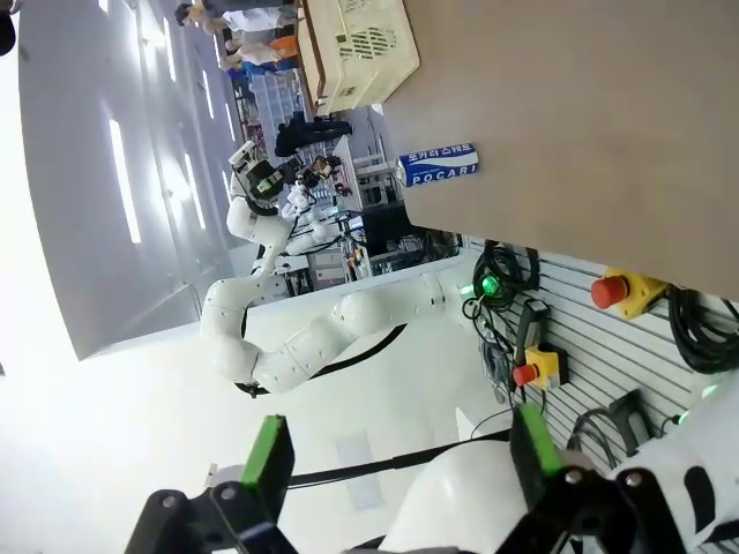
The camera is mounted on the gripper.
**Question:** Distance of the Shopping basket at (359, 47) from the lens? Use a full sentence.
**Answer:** Relative to the camera, the Shopping basket at (359, 47) sits at a depth of 73.0 centimeters.

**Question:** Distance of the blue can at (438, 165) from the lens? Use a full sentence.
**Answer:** Relative to the camera, the blue can at (438, 165) sits at a depth of 63.6 centimeters.

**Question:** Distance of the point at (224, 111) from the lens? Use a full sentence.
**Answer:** Relative to the camera, the point at (224, 111) sits at a depth of 557.7 centimeters.

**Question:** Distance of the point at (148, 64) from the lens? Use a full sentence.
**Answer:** Relative to the camera, the point at (148, 64) sits at a depth of 365.3 centimeters.

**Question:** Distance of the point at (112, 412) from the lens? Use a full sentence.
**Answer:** Relative to the camera, the point at (112, 412) sits at a depth of 201.7 centimeters.

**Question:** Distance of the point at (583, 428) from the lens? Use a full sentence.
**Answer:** Relative to the camera, the point at (583, 428) sits at a depth of 68.0 centimeters.

